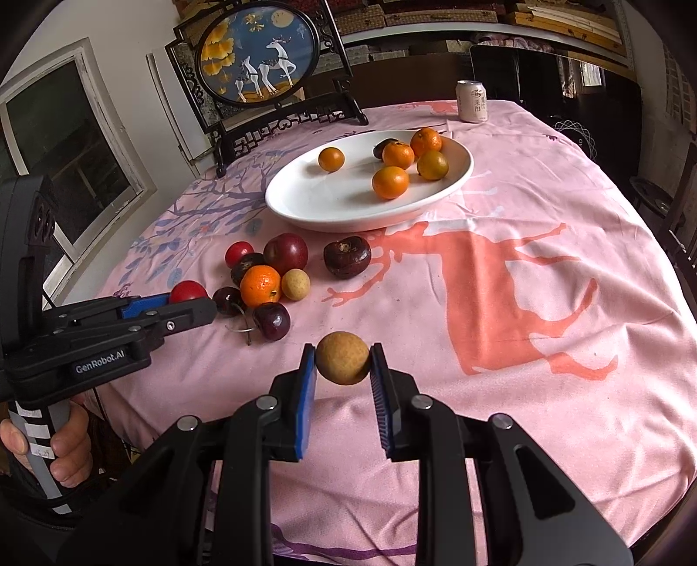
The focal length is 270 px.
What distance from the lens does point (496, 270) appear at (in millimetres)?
187

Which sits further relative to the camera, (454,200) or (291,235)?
(454,200)

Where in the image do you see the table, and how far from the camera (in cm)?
(545,370), 11.3 cm

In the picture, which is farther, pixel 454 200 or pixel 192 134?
pixel 192 134

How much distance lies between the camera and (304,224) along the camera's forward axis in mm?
248

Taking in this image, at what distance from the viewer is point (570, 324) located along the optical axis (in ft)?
0.449

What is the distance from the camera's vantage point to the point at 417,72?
2.999 feet

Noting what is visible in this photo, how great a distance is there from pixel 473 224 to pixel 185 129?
1694 mm

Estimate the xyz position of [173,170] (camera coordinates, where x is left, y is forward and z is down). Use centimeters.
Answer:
(100.4, 123.1, -66.4)

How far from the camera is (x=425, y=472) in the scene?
0.049 meters

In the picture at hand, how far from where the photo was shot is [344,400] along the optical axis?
0.133 metres

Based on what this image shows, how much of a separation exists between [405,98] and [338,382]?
1.331 m

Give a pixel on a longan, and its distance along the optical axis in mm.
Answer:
[342,358], 108 mm

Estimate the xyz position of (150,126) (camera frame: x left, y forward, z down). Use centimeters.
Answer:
(108.7, 99.8, -87.8)

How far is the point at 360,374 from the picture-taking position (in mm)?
108

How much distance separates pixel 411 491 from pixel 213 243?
35.9cm

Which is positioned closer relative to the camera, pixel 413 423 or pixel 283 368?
pixel 413 423

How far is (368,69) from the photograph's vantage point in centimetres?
97.3

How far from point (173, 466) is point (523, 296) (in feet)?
0.702
